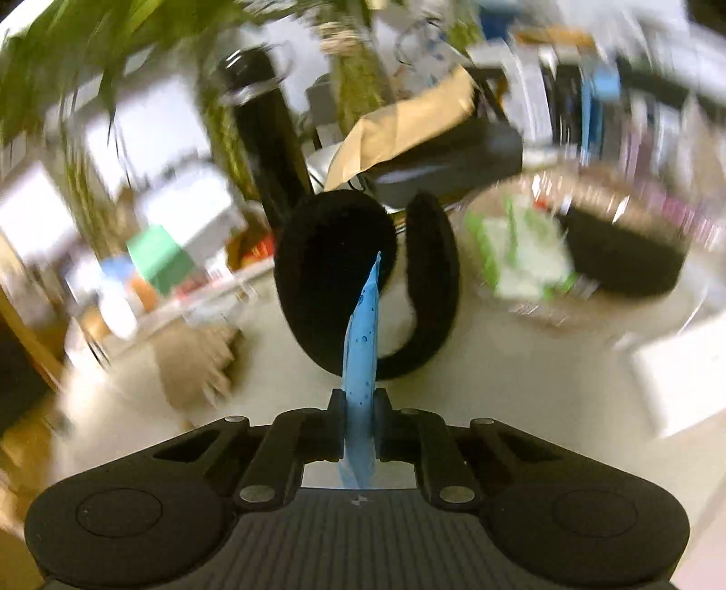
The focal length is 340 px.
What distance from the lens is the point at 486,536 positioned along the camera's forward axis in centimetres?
4.4

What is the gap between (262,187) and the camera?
1.182 ft

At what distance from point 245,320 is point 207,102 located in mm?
314

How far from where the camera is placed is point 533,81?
39.1cm

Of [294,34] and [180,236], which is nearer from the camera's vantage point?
[180,236]

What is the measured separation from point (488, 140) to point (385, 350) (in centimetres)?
27.9

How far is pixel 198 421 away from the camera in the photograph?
0.868 feet

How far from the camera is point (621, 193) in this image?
11.57 inches

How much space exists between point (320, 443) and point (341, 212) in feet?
0.69

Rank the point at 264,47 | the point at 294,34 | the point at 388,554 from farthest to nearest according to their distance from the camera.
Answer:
the point at 294,34, the point at 264,47, the point at 388,554

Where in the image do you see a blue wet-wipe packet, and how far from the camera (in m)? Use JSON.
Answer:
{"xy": [363, 345], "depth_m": 0.123}

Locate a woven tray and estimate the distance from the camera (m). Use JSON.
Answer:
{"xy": [536, 313], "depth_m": 0.257}

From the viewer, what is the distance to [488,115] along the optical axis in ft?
1.56

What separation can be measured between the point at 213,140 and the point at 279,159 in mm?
176

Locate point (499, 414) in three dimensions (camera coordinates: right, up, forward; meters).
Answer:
(0.101, -0.071, 0.222)

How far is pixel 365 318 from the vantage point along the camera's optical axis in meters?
0.13

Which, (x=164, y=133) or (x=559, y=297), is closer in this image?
(x=559, y=297)

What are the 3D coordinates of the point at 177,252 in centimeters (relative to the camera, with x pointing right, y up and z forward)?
(-19.6, 6.8, 32.5)

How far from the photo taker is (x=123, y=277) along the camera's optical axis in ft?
1.23
